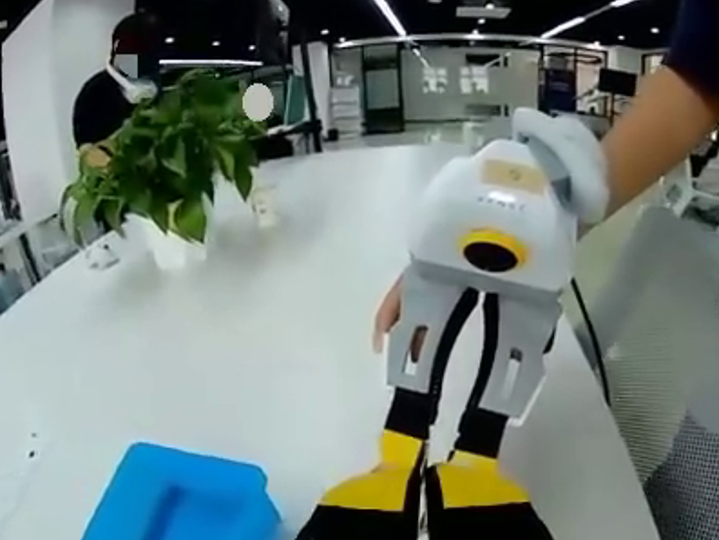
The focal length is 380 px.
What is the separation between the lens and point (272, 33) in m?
1.489

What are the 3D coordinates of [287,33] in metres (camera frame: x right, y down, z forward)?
(-0.418, -1.224, 1.694)

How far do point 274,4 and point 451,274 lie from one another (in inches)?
71.29

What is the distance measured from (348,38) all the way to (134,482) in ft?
21.276

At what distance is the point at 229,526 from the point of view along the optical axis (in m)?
0.219

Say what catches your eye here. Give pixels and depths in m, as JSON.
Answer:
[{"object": "potted green plant", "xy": [162, 165], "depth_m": 0.517}]

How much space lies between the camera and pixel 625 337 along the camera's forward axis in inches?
11.76

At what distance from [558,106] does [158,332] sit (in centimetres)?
613.5

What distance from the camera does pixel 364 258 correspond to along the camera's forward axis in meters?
0.602

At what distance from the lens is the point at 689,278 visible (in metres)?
0.238

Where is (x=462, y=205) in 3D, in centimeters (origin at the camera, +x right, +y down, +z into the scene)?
(3.9, -2.5, 14.0)

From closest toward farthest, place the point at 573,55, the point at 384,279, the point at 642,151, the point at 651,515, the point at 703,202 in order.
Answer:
the point at 651,515, the point at 642,151, the point at 384,279, the point at 703,202, the point at 573,55

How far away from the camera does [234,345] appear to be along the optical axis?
1.403 feet

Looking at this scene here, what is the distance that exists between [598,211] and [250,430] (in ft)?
1.019

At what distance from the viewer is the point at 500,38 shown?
494.1 cm

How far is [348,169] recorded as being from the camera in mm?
1299

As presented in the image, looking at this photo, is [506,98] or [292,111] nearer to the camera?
[292,111]

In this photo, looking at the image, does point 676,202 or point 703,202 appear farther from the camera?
point 676,202
